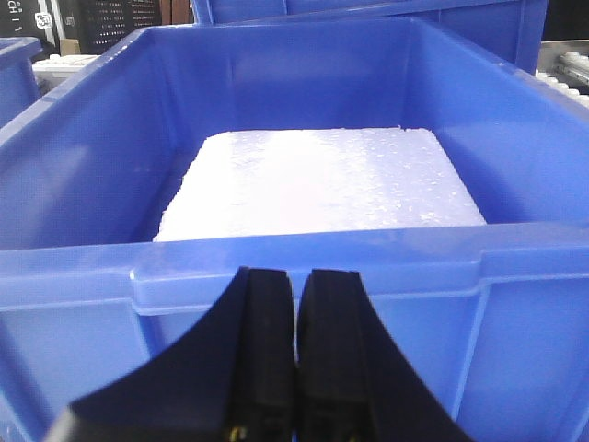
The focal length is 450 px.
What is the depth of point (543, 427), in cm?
23.9
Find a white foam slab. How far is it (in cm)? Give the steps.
Pixel: (323, 184)
Edge pixels: (179, 187), (457, 173)
Apparent size = √((457 − 179)² + (187 − 173)²) = 278 px
Real size ≈ 24.7 cm
Depth = focal length × real size ÷ apparent size = 450 × 24.7 ÷ 278 = 40.0 cm
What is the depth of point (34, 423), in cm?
21.2
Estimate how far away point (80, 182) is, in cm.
34.1
